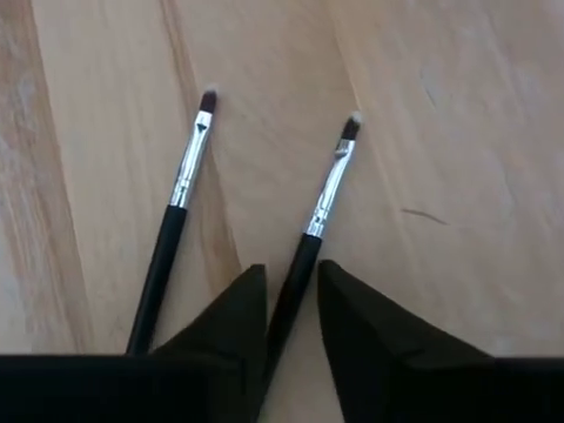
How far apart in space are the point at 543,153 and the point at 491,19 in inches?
1.34

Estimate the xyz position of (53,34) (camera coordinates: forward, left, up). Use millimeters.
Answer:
(95, 60, 47)

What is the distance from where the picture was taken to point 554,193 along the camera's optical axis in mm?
93

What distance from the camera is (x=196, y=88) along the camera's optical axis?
95mm

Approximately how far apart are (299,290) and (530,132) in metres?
0.066

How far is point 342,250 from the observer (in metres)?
0.093

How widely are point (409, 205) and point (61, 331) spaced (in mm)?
90

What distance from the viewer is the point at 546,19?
9.4cm

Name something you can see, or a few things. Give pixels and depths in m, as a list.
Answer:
- handle (288, 308): 0.091 m
- table (127, 212): 0.091 m

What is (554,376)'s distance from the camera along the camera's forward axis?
36 mm

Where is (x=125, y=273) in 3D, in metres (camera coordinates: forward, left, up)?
(0.089, 0.038, -0.015)

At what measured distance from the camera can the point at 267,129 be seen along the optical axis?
94mm

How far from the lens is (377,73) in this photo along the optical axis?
95mm

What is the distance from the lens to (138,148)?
0.094 meters

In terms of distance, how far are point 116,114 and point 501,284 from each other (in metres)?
0.102
